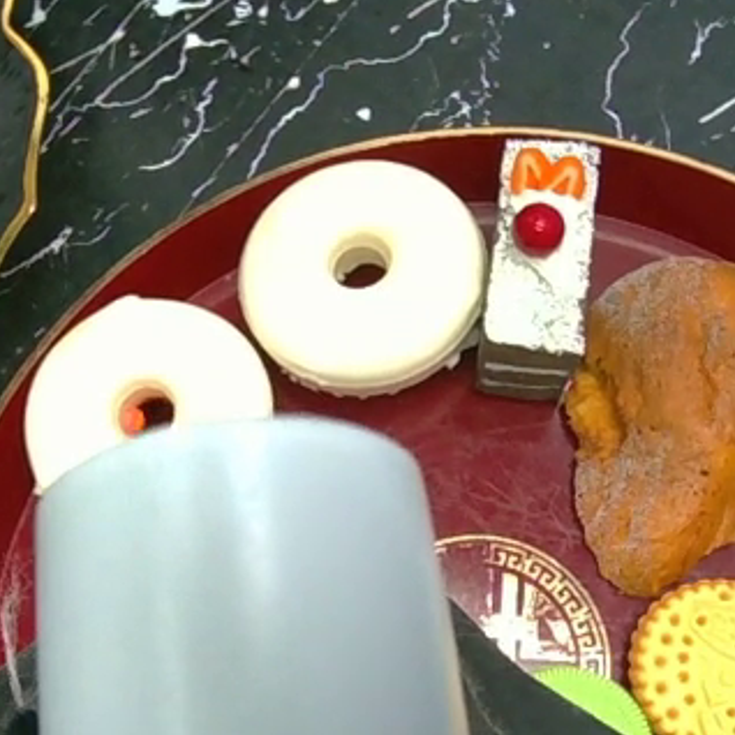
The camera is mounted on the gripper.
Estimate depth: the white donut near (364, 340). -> 27.1 cm
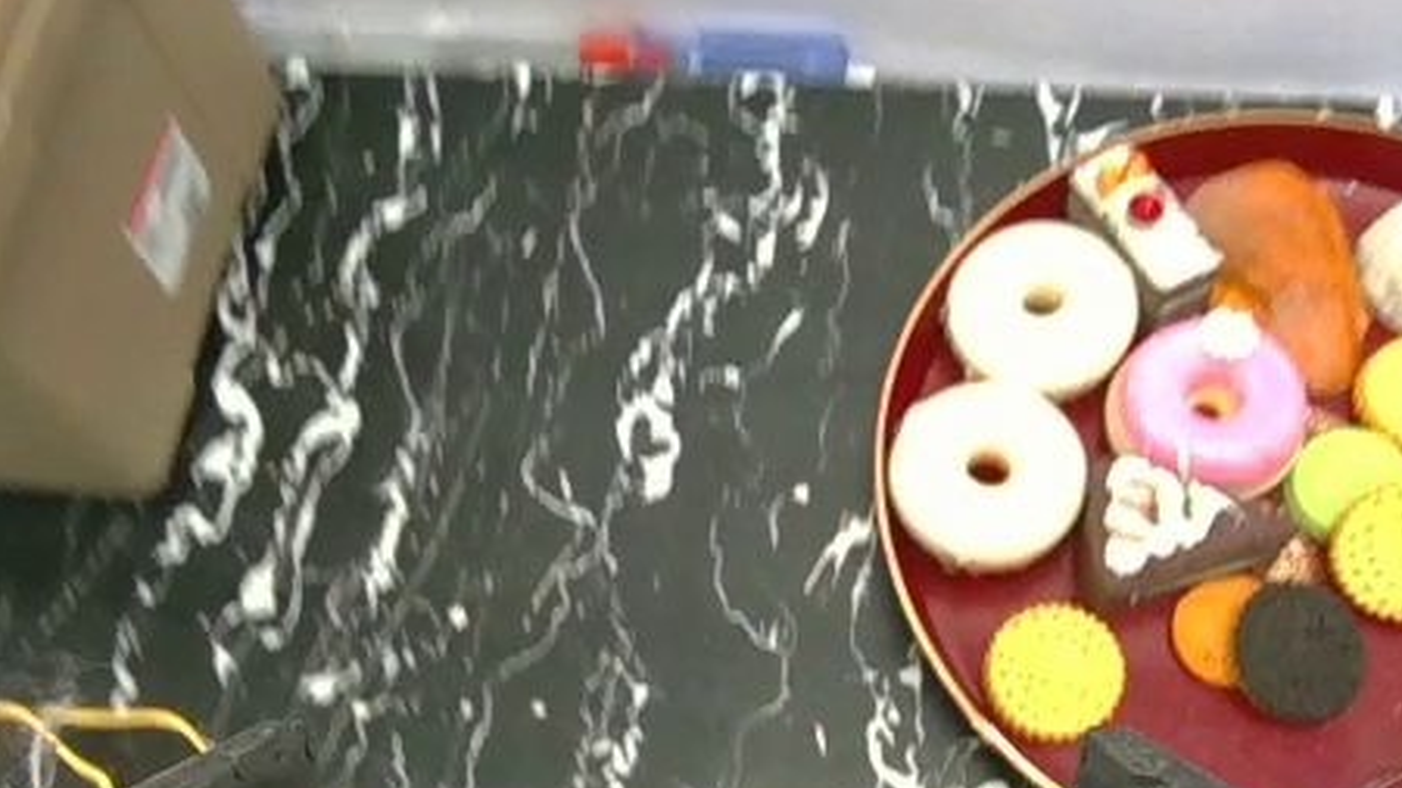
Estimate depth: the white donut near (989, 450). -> 48.1 cm
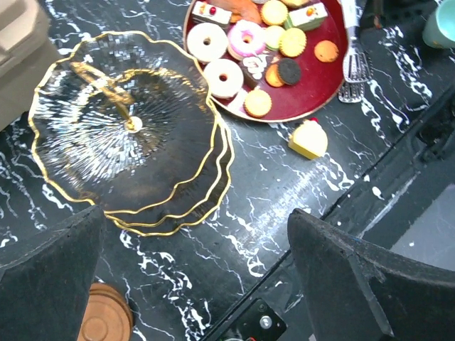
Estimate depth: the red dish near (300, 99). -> 55.4 cm
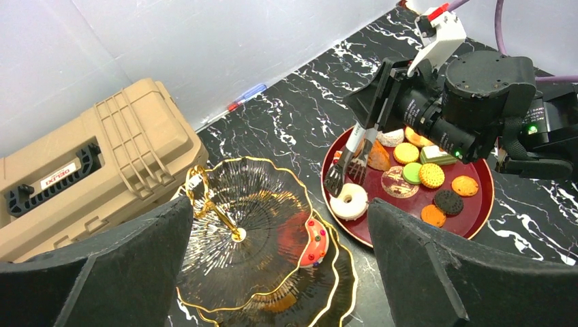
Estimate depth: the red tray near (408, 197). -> 55.0 cm
